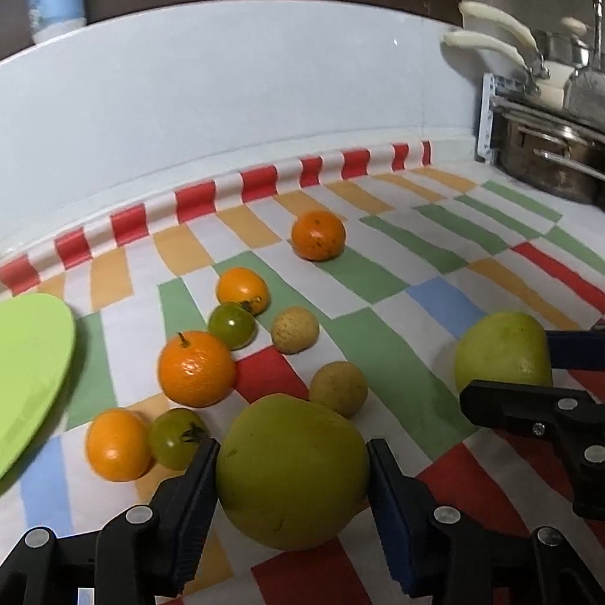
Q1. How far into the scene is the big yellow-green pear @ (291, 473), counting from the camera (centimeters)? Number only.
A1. 9.0

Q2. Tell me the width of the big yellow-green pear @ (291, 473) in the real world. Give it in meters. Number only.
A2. 0.045

